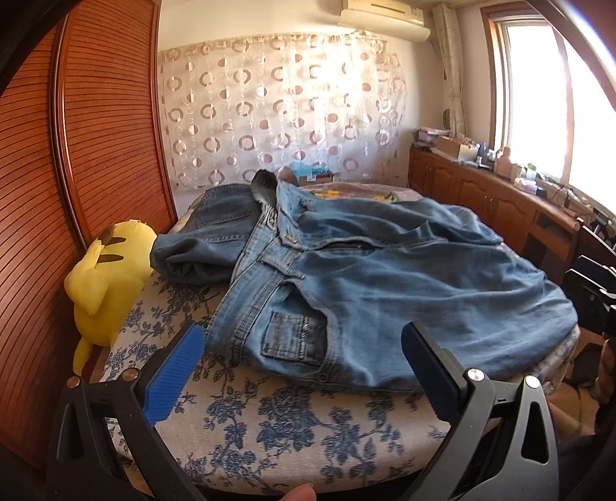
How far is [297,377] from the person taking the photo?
0.173 meters

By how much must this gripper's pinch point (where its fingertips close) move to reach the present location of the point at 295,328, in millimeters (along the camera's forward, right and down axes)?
(85, -6, 30)

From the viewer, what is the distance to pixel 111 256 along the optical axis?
1.600 feet

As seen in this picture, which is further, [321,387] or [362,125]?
[362,125]

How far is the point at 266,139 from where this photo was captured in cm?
187.4

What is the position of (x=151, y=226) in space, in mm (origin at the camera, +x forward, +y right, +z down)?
(949, -707, -152)

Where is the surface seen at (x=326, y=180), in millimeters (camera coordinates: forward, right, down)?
(1934, 204, -658)

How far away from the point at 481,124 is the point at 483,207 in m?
0.863

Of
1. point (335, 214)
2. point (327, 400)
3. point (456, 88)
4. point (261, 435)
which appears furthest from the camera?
point (456, 88)

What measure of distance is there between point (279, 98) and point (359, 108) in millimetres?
708

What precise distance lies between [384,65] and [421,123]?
68.5 centimetres

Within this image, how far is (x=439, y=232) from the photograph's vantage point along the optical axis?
1.131 feet

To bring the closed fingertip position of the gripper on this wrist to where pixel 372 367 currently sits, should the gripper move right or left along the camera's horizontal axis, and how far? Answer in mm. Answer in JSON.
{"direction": "right", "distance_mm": 60}

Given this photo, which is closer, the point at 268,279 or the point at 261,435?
the point at 261,435

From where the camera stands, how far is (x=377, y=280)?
0.278 m

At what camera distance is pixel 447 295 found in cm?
24.7

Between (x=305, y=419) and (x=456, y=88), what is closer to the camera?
(x=305, y=419)

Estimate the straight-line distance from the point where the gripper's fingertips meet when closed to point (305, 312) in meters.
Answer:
0.113

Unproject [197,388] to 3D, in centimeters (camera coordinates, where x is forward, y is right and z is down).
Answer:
(17.6, -9.4, 11.6)

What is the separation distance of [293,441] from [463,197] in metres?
1.877

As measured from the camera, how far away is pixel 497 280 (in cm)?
25.2

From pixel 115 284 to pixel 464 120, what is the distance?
256.4 cm

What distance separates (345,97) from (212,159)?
1.306 meters

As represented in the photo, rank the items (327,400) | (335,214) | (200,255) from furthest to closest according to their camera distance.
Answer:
(335,214), (200,255), (327,400)

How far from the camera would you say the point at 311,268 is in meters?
0.297

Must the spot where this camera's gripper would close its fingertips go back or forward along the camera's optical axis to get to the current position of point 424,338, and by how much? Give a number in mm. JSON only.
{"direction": "back", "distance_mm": 46}

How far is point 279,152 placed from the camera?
6.433 ft
